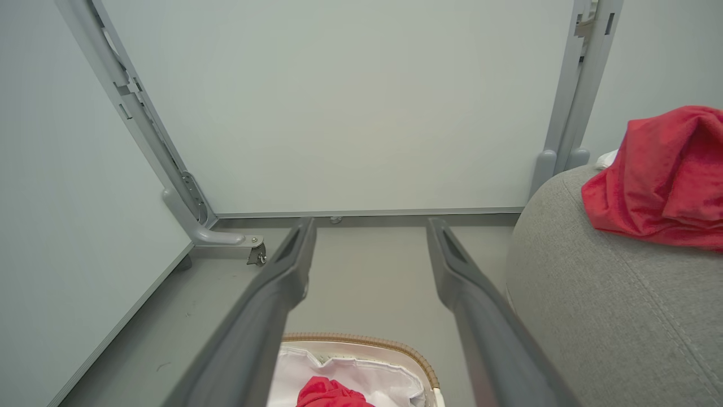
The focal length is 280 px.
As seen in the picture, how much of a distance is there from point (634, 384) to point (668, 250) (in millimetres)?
109

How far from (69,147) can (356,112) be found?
53.6 centimetres

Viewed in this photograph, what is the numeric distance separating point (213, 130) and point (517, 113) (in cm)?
68.0

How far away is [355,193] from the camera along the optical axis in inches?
28.06

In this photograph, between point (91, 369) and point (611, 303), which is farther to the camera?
point (91, 369)

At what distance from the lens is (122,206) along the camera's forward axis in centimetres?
56.0

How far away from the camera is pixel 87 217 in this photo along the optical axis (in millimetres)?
498

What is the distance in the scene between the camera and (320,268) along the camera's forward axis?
2.263 ft

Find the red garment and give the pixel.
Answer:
(331, 393)

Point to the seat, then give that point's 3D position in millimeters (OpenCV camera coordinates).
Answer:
[610, 316], at (209, 97, 223)

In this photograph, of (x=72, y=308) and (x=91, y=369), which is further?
(x=91, y=369)

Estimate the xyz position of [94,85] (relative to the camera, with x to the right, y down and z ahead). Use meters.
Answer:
(-0.514, -0.225, 0.507)

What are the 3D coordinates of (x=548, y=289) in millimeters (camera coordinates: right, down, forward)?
(212, 99, 306)

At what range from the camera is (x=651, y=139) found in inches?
8.35

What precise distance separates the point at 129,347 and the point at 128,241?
237 millimetres

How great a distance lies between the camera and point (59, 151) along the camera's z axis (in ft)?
1.487

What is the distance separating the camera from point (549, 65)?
48.7cm

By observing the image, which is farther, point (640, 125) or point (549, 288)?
point (549, 288)

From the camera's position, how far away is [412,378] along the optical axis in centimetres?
35.9
